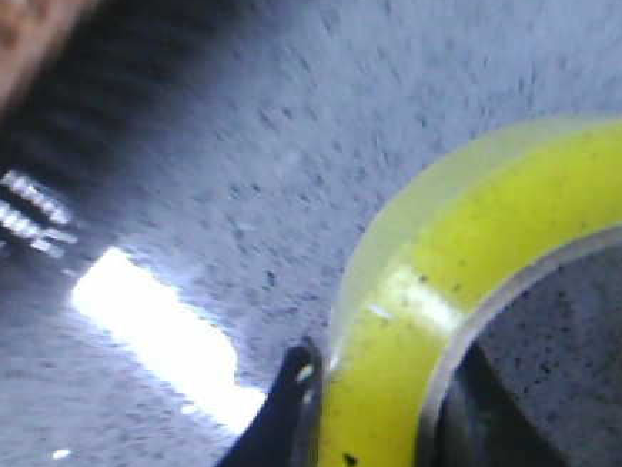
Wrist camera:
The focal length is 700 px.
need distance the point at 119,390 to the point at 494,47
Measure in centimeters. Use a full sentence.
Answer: distance from the point at 119,390 to the point at 494,47 is roughly 16.0cm
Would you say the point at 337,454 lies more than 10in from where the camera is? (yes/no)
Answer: no
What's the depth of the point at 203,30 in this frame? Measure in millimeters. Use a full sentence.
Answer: The point at 203,30 lies at roughly 231mm from the camera.
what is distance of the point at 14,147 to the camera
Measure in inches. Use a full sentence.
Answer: The camera is separated from the point at 14,147 by 9.2in.
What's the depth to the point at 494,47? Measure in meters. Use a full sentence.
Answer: Relative to the camera, the point at 494,47 sits at a depth of 0.220m.
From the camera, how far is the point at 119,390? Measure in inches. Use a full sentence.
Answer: From the viewpoint of this photo, the point at 119,390 is 8.8in away.
